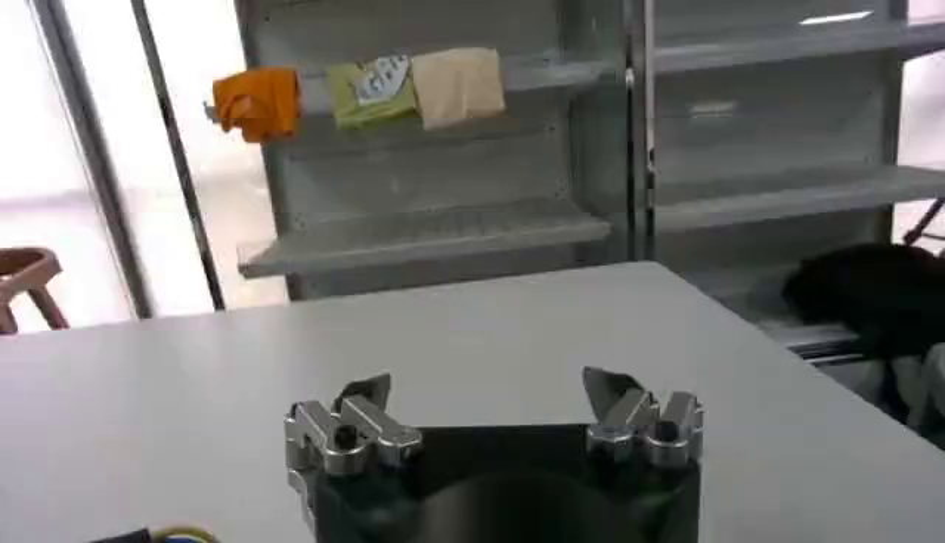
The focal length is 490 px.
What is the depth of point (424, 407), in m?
0.373
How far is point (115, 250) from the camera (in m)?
1.771
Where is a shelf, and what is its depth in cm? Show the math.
Location: (428, 236)
Edge pixels: (241, 256), (596, 216)
Apparent span = √((596 - 241)² + (256 - 216)²) = 357 px
True span ≈ 91.7 cm
Depth = focal length × true span / apparent span = 490 × 91.7 / 357 = 125.9 cm
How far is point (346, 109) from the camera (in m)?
1.078
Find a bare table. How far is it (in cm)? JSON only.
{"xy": [220, 384], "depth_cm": 44.8}
